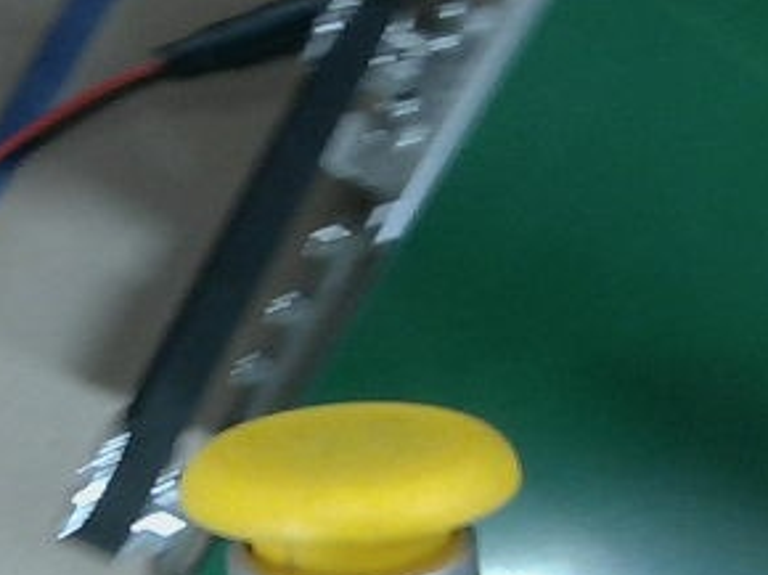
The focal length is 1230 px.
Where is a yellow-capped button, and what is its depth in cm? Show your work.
Position in the image: (345, 494)
Edge pixels: (181, 494), (512, 494)
Apparent span = 512 - 181 = 331 px
Physical span ≈ 4.0 cm
Depth = focal length × physical span / apparent span = 1230 × 4.0 / 331 = 14.9 cm
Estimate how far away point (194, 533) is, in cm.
23.9
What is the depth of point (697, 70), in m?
0.228
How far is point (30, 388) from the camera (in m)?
0.303
